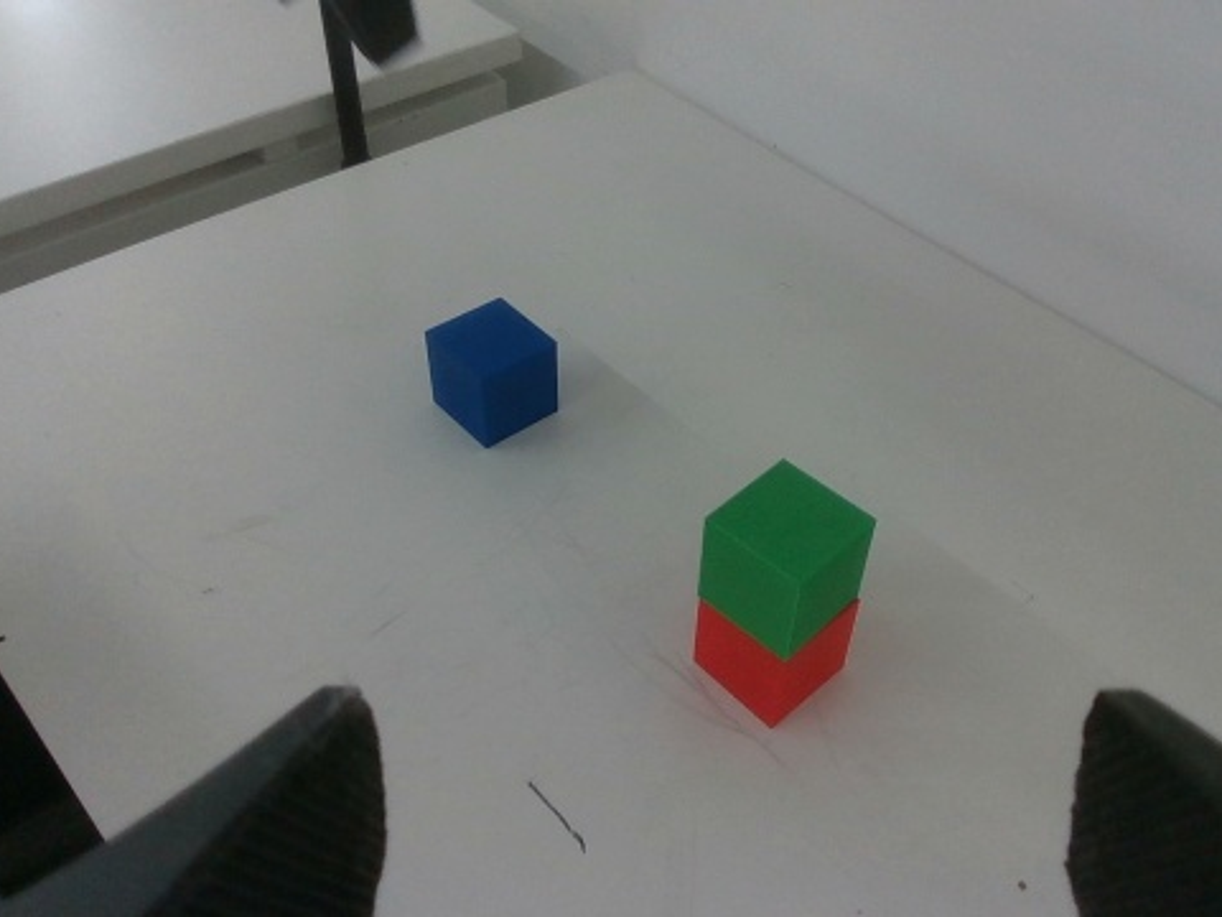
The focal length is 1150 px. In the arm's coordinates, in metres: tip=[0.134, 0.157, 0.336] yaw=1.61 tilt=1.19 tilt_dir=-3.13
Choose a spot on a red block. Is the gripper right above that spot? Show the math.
Red block: pixel (767, 683)
Going straight down, the gripper lands: below the image
Error right in the image ≈ 0.054 m
Error up in the image ≈ 0.239 m
Image right, in the arm's axes = (cos(yaw), sin(yaw)) = (cos(1.61), sin(1.61)) = (-0.039, 0.999)
Image up, in the arm's axes = (-sin(yaw), cos(yaw)) = (-0.999, -0.039)
Move = error right × image right + error up × image up = 0.054 × (-0.039, 0.999) + 0.239 × (-0.999, -0.039) = (-0.241, 0.045) m
New position = tip + move = (0.134, 0.157) + (-0.241, 0.045) = (-0.107, 0.202) m
Length of the move = √((-0.241)² + 0.045²) = 0.245 m
Lined up (within 0.02 m)? 0.245 ≥ 0.02, so no
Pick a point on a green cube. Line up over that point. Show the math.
Green cube: pixel (790, 533)
Going straight down, the gripper lands: below the image
Error right in the image ≈ 0.054 m
Error up in the image ≈ 0.254 m
Image right, in the arm's axes = (cos(yaw), sin(yaw)) = (cos(1.61), sin(1.61)) = (-0.039, 0.999)
Image up, in the arm's axes = (-sin(yaw), cos(yaw)) = (-0.999, -0.039)
Move = error right × image right + error up × image up = 0.054 × (-0.039, 0.999) + 0.254 × (-0.999, -0.039) = (-0.256, 0.044) m
New position = tip + move = (0.134, 0.157) + (-0.256, 0.044) = (-0.122, 0.201) m
Length of the move = √((-0.256)² + 0.044²) = 0.260 m
Lined up to begin with (within 0.02 m)? 0.260 ≥ 0.02, so no
